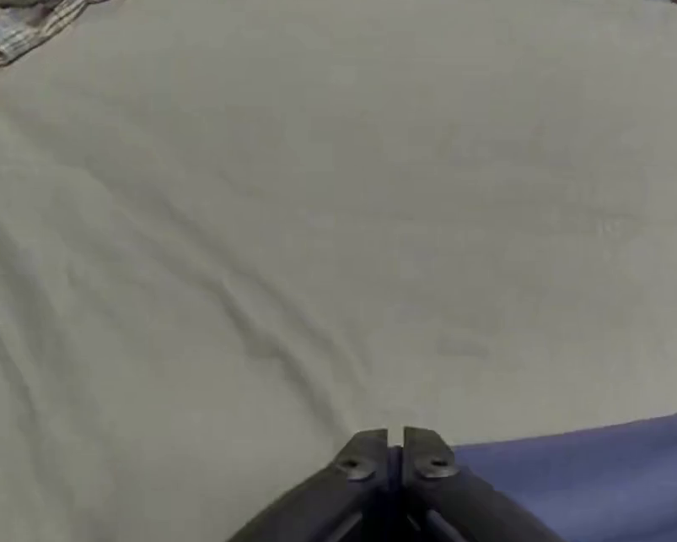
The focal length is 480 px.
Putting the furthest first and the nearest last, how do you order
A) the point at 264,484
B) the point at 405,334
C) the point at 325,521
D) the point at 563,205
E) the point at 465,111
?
1. the point at 465,111
2. the point at 563,205
3. the point at 405,334
4. the point at 264,484
5. the point at 325,521

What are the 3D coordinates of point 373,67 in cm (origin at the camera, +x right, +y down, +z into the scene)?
(3.0, -18.1, 40.2)

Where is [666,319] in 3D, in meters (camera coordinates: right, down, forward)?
(0.186, 0.032, 0.232)

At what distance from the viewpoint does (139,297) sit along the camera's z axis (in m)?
0.240

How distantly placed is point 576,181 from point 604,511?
23.4 cm

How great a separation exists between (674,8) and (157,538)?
1053mm

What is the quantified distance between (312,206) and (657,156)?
289 mm

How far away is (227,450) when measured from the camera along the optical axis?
0.194 m

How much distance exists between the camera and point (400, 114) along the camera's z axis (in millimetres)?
352

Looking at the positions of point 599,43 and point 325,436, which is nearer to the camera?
point 325,436

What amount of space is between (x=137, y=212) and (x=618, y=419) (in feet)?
0.946

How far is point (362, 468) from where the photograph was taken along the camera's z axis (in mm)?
96

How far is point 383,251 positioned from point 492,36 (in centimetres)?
35.5

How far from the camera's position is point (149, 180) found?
0.297m

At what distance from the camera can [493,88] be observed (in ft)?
1.278

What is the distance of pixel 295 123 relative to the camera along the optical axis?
1.116 ft

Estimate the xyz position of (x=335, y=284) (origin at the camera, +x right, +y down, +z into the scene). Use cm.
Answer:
(-0.2, 0.7, 24.9)

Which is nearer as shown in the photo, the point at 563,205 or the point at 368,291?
the point at 368,291

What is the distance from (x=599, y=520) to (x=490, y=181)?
0.221 metres

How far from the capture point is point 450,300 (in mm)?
243

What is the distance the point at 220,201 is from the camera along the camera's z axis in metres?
0.285

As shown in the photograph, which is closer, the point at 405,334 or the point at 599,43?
the point at 405,334

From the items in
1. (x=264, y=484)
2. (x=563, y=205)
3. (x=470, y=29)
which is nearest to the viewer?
(x=264, y=484)
